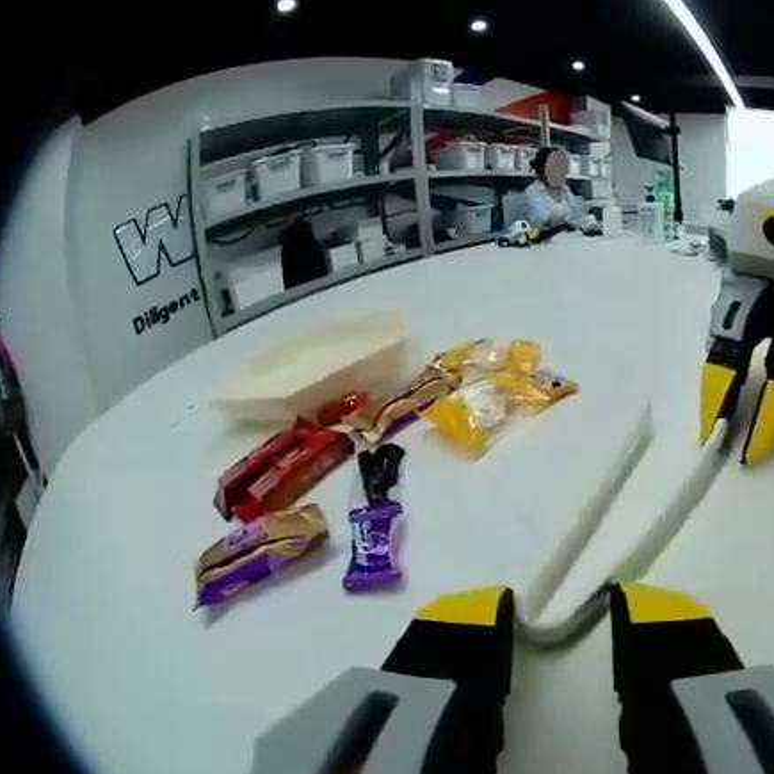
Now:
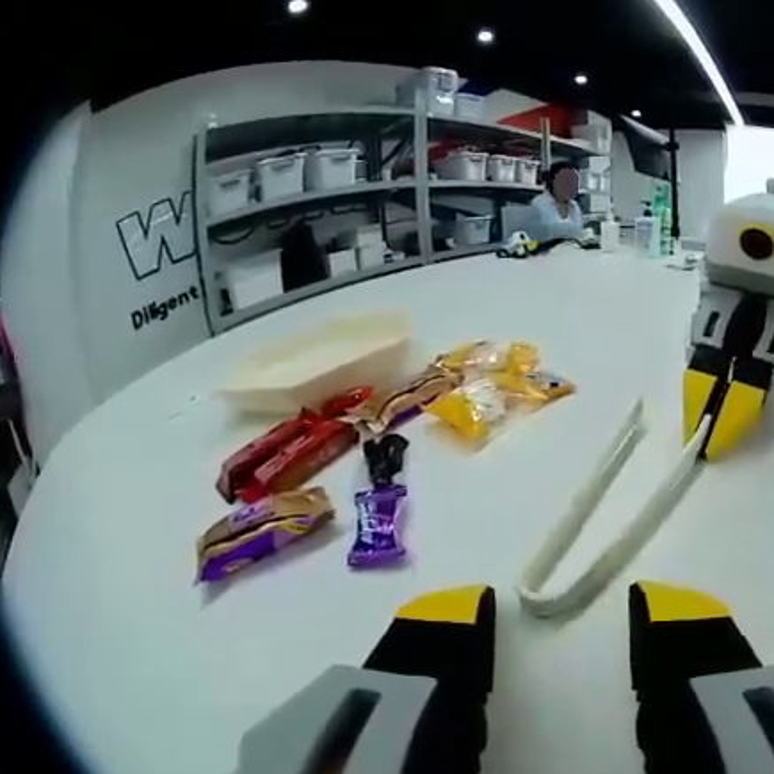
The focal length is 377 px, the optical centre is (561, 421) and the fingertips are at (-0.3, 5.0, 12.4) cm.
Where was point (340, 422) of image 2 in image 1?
[333, 432]
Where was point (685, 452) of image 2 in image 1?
[701, 456]
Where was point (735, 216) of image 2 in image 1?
[757, 203]
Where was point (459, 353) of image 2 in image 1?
[458, 351]
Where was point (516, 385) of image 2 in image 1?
[517, 385]
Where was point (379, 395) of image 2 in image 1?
[375, 402]
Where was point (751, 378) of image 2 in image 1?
out of view
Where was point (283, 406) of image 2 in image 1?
[280, 414]
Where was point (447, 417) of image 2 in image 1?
[444, 424]
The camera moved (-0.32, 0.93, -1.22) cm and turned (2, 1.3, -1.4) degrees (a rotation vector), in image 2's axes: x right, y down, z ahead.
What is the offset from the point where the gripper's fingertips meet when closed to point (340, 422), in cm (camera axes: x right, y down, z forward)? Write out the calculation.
Same point in image 1: (333, 432)
Lens distortion: too large to triangulate
Depth ≈ 20.7 cm
Right of the camera ≈ -13.9 cm
Down from the camera ≈ 0.1 cm
Offset = (right, down, depth) - fingertips = (-13.9, 0.1, 20.7) - (-0.3, 5.0, 12.4) = (-13.6, -4.9, 8.3) cm
Would the fingertips close on that exact spot? no
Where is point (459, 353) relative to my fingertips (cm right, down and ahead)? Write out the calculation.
Same point in image 1: (458, 351)
Lens distortion: small
Without the rotation = (458, 351) rotated by (-2, -1.3, 1.4) degrees = (451, 362)
Parallax in y = 362 - 353 = 9 px, too small to triangulate
Depth ≈ 30.7 cm
Right of the camera ≈ -8.6 cm
Down from the camera ≈ -5.7 cm
Offset = (right, down, depth) - fingertips = (-8.6, -5.7, 30.7) - (-0.3, 5.0, 12.4) = (-8.3, -10.7, 18.3) cm
Would the fingertips close on that exact spot? no
